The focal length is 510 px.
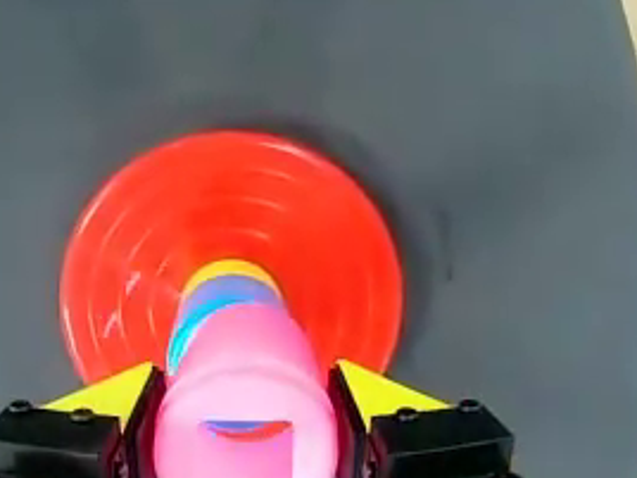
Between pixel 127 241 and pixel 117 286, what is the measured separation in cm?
2.2

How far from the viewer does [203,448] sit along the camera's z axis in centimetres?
8.9

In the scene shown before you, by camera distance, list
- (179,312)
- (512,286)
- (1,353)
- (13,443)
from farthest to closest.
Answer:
(512,286), (1,353), (179,312), (13,443)

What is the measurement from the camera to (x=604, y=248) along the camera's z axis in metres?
0.288

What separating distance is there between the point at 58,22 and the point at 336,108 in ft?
0.530

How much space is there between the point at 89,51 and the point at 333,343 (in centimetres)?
19.8

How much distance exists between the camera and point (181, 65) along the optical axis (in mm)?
243

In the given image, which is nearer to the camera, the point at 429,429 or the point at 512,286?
the point at 429,429

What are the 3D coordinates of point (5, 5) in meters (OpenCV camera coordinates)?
(-0.177, -0.131, 0.224)

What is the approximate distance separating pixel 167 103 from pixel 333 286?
125 mm

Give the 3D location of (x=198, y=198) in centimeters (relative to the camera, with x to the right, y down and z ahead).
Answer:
(-5.5, -1.8, 22.5)

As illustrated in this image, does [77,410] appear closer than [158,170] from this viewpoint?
Yes

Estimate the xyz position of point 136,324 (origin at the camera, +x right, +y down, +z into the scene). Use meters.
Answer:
(-0.084, 0.041, 0.222)

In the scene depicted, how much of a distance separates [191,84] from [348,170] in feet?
0.305

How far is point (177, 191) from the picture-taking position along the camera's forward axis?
22.4 centimetres

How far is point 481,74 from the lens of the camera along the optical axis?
0.269 meters

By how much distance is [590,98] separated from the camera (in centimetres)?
28.3

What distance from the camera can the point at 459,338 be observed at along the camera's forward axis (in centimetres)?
27.4

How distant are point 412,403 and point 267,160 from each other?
0.517 feet

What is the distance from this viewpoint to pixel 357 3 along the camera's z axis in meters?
0.257

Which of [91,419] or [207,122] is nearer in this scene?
[91,419]

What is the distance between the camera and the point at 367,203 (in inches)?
9.40

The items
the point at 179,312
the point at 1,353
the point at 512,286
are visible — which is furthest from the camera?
the point at 512,286
